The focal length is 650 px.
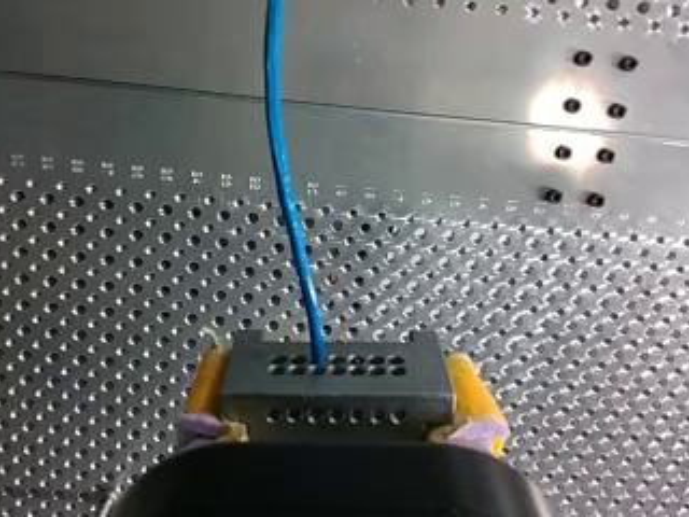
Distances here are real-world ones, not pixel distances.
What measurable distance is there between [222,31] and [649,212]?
315mm

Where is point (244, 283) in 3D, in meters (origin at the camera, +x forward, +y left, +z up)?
(0.466, 0.072, -0.018)

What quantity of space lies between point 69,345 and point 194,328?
3.72 inches

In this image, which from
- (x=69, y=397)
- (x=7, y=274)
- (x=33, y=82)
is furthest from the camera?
(x=69, y=397)

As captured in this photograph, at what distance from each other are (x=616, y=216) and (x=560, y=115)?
0.275ft

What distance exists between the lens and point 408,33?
1.385 feet

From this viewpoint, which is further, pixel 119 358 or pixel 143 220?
pixel 119 358

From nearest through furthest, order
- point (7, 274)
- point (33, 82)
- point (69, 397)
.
point (33, 82)
point (7, 274)
point (69, 397)

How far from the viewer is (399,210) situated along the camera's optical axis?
455 mm

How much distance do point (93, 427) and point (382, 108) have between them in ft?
1.058

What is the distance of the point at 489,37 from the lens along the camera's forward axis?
0.425 m

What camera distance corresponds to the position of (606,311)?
0.483 meters

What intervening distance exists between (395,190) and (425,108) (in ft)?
0.189

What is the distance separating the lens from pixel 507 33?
42.4 cm

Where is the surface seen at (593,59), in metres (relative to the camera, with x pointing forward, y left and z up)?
(0.431, -0.161, 0.129)

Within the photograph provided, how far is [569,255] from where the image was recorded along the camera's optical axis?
1.538ft

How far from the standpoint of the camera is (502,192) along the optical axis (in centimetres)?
45.4

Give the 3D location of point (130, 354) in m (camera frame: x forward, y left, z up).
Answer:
(0.478, 0.159, -0.071)

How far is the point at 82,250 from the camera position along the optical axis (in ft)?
1.490

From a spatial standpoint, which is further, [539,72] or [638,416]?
[638,416]

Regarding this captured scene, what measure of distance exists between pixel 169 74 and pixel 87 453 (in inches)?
11.69

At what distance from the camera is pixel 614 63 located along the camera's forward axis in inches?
17.02
